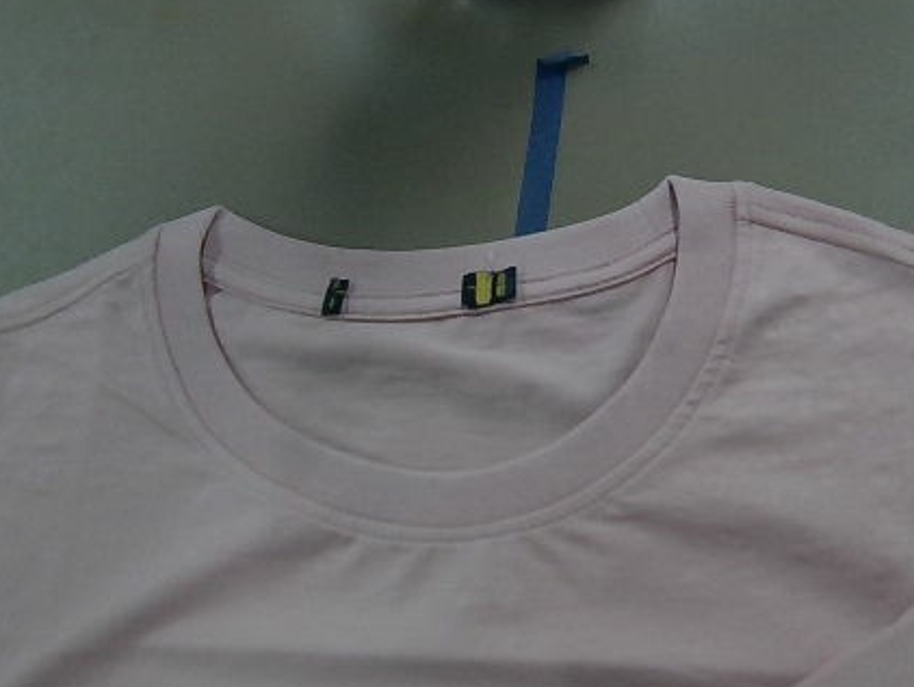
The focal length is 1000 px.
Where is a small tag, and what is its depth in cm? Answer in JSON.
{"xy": [484, 287], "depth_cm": 30.0}
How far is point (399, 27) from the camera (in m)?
0.352
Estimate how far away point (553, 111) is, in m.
0.324
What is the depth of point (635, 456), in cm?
27.3
